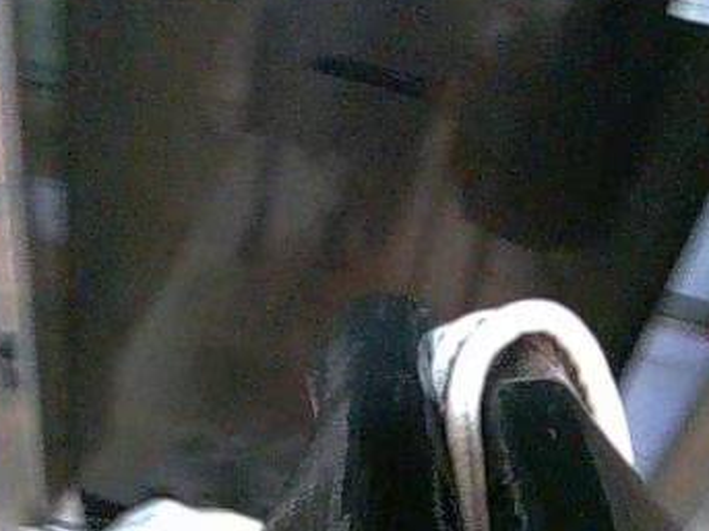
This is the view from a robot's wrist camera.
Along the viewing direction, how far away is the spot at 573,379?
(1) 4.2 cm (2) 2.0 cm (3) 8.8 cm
3
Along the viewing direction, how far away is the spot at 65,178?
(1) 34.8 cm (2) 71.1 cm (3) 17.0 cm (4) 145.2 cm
2
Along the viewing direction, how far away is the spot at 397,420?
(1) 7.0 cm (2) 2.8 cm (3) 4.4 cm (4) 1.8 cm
1
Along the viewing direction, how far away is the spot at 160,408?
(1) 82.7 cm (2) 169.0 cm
1
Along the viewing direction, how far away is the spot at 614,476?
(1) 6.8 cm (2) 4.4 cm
1
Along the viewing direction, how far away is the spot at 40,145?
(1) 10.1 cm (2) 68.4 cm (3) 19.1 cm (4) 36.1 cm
2
